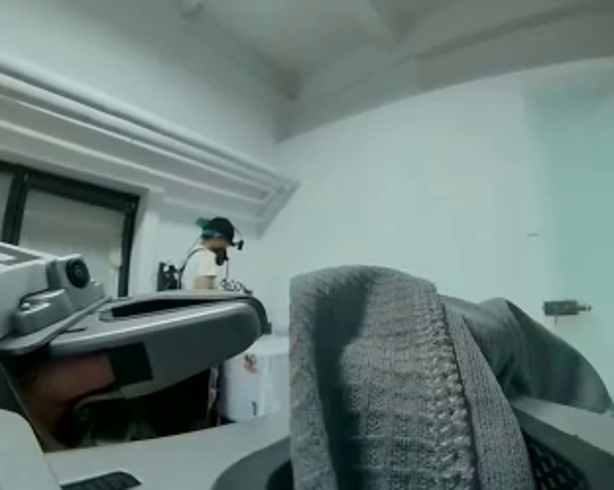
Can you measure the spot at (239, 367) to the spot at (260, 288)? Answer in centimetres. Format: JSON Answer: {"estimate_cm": 94.4}
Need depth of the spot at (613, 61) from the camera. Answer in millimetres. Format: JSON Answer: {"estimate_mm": 884}
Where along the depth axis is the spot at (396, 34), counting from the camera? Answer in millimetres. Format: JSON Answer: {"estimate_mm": 2087}
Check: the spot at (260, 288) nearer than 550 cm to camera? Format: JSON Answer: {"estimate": true}
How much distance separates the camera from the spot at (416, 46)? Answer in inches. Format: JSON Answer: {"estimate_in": 78.1}
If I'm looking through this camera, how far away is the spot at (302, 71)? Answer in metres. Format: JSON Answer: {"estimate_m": 2.839}
